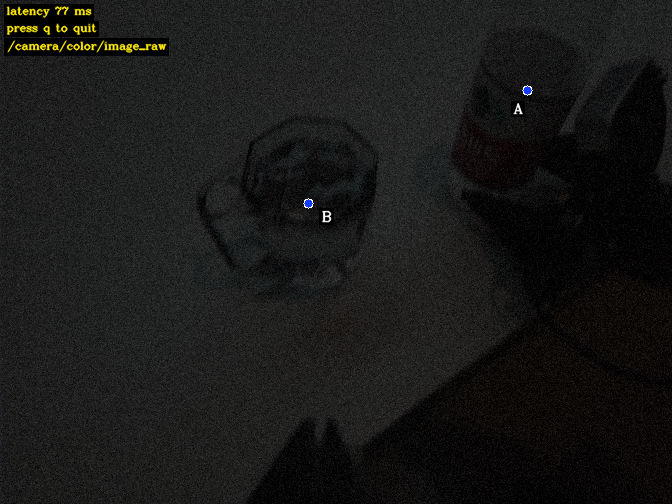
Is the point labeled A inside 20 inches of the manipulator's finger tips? yes
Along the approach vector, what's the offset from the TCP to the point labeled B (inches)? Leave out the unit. 8.4
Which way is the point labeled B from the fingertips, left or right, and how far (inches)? left: 1.1
